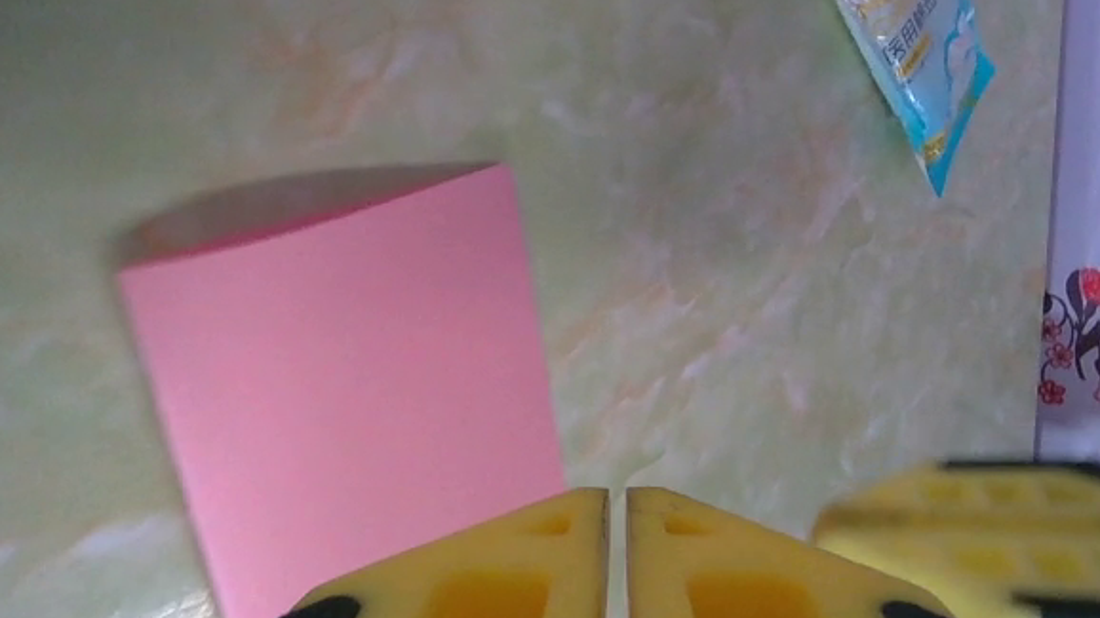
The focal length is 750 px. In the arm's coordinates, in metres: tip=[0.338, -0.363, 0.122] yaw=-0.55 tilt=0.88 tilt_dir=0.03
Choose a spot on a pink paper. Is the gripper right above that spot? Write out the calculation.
Pink paper: at (345, 366)
Spot straight below the gripper: (292, 343)
Gap right in the picture ~ 0.013 m
Gap up in the picture ~ -0.007 m
Picture right, in the arm's axes = (cos(yaw), sin(yaw)) = (cos(-0.55), sin(-0.55)) = (0.853, -0.523)
Picture up, in the arm's axes = (-sin(yaw), cos(yaw)) = (0.523, 0.853)
Move = gap right * picture right + gap up * picture up = 0.013 * (0.853, -0.523) + (-0.007) * (0.523, 0.853) = (0.007, -0.013) m
New position = tip + move = (0.338, -0.363) + (0.007, -0.013) = (0.345, -0.376) m
Distance to move = sqrt(0.007**2 + (-0.013)**2) = 0.015 m
Lined up (within 0.02 m)? 0.015 < 0.02, so yes
